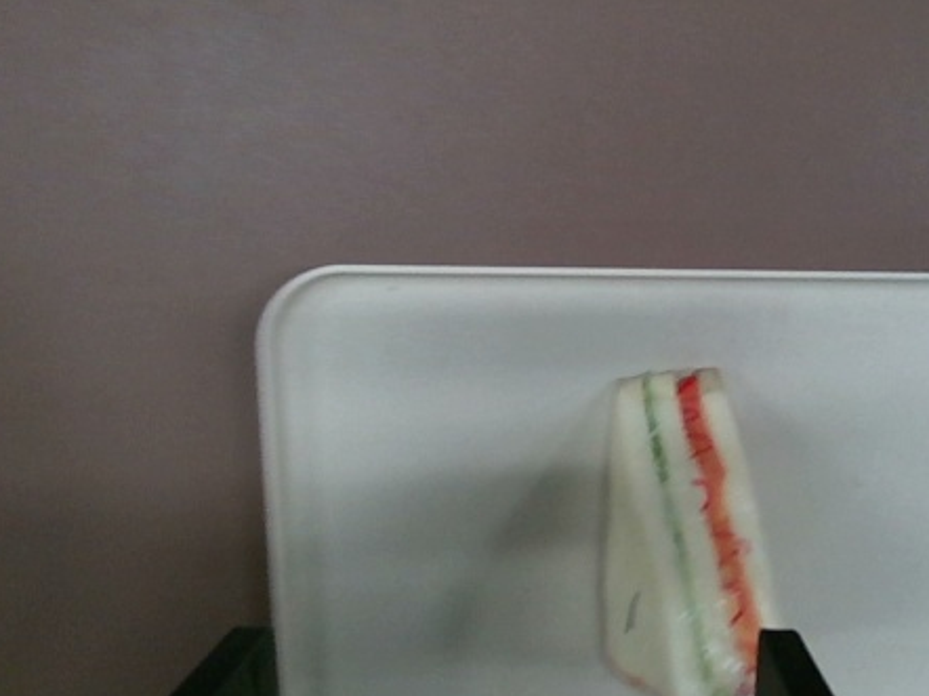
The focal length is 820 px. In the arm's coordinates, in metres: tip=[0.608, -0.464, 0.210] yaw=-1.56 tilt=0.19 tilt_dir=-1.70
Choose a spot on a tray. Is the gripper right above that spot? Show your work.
Tray: pixel (436, 398)
Going straight down, the gripper lands at: (465, 409)
Gap right in the image ~ -0.012 m
Gap up in the image ~ 0.005 m
Image right, in the arm's axes = (cos(yaw), sin(yaw)) = (cos(-1.56), sin(-1.56)) = (0.011, -1.000)
Image up, in the arm's axes = (-sin(yaw), cos(yaw)) = (1.000, 0.011)
Move = gap right * image right + gap up * image up = -0.012 * (0.011, -1.000) + 0.005 * (1.000, 0.011) = (0.005, 0.012) m
New position = tip + move = (0.608, -0.464) + (0.005, 0.012) = (0.613, -0.452) m
Distance to move = sqrt(0.005**2 + 0.012**2) = 0.013 m
Lined up (within 0.02 m)? 0.013 < 0.02, so yes
